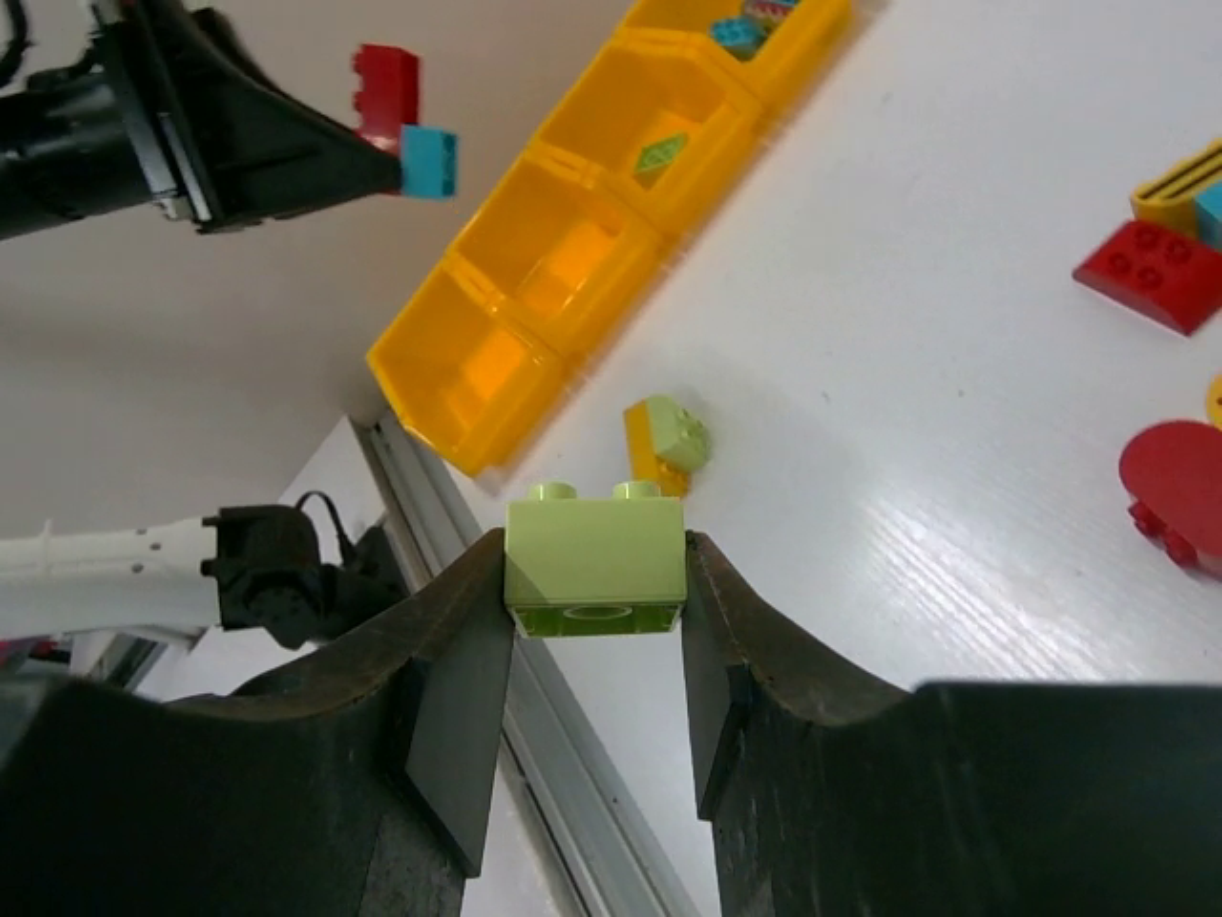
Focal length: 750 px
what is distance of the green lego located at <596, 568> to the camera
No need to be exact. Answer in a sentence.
Its depth is about 13 cm.
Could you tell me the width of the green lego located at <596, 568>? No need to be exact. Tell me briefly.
Roughly 3 cm.
